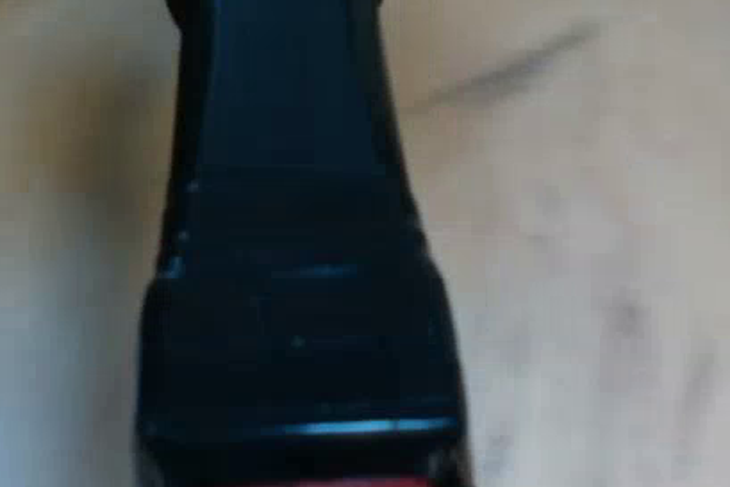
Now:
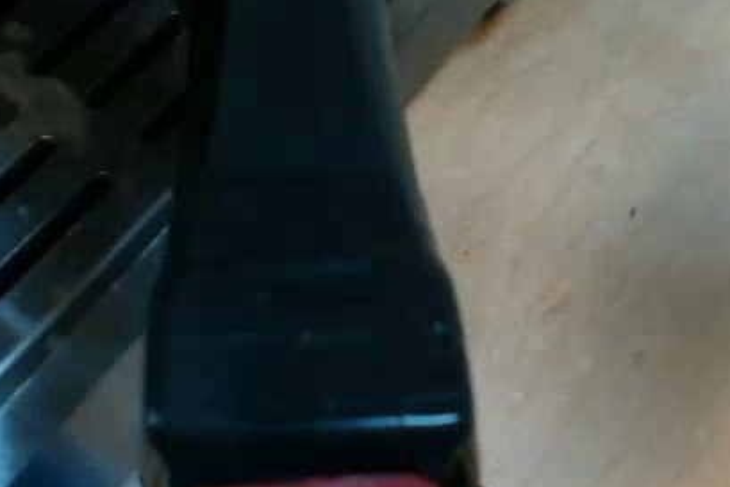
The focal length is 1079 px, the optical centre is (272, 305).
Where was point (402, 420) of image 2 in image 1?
moved
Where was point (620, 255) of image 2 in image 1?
[76, 245]
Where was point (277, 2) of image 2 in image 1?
moved
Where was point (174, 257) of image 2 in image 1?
moved
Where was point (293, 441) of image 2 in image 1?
moved
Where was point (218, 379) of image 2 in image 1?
moved
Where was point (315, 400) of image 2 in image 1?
moved
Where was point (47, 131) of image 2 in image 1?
out of view
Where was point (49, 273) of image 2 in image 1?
out of view
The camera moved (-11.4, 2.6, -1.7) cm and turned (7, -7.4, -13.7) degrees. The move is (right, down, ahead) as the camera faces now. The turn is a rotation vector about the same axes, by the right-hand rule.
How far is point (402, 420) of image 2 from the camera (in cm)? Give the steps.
In image 1: it moved, so can't triangulate
Estimated depth ≈ 8.4 cm
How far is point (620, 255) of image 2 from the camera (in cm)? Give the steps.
In image 1: (76, 245)
Lens distortion: small
Without the rotation = (76, 245) rotated by (-7, 7.4, 13.7) degrees = (220, 348)
Disparity in x = 220 - 620 = -400 px
Pixels from centre = 220 - 272 = -52 px
Depth = (focal length · move right - pixels from centre · move ahead) / disparity = (1079 · (-11.4) - (-52) · (-1.7)) / (-400) = (-12300.6 - 88.4) / (-400) = -12389 / (-400) = 31.0 cm
